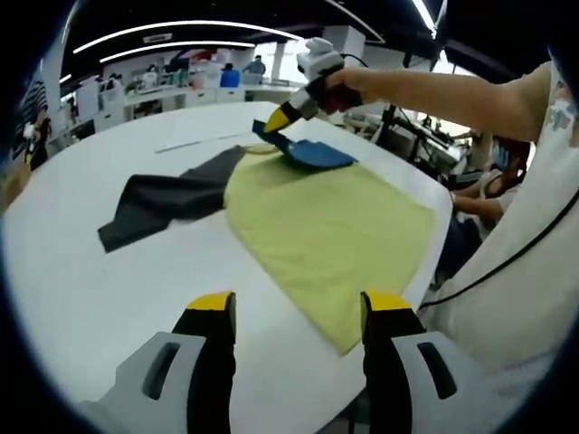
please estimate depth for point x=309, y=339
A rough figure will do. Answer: 149 mm.
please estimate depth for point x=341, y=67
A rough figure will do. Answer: 246 mm.
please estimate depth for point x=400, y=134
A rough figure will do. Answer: 1776 mm.
